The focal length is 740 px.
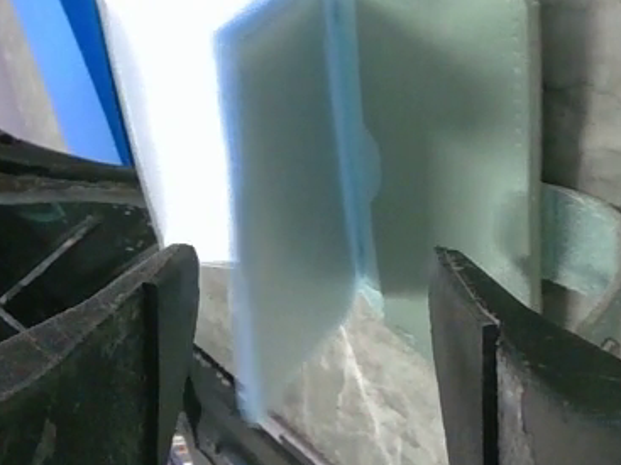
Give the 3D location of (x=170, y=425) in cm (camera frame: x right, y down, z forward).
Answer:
(-2.5, 3.4, 13.4)

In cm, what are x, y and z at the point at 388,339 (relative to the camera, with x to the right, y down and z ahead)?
(2.4, 3.3, 23.2)

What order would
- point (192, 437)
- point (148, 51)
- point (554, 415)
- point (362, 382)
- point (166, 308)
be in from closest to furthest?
point (554, 415) < point (166, 308) < point (148, 51) < point (362, 382) < point (192, 437)

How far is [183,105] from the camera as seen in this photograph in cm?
20.0

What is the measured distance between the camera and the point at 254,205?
164 millimetres

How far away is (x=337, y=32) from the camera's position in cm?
17.1

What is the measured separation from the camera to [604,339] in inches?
5.45

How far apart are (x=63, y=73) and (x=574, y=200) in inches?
14.96

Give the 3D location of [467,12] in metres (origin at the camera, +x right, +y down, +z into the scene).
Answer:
(0.031, -0.044, 0.141)

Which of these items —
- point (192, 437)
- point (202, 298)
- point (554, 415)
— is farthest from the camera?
point (192, 437)

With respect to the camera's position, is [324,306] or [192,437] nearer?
[324,306]

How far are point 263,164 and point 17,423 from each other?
0.317 ft

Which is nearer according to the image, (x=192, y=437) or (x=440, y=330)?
(x=440, y=330)

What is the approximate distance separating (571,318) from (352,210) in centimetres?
6.5

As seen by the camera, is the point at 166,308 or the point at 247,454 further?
the point at 247,454

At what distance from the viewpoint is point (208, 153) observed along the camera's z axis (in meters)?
0.20

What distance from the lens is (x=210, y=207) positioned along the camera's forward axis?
21.5 centimetres

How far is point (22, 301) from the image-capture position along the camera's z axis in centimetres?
27.2

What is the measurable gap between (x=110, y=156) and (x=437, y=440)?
0.931 feet

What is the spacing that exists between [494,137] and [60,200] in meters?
0.17

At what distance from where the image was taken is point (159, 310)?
0.410 ft

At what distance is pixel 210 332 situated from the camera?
40.6 centimetres
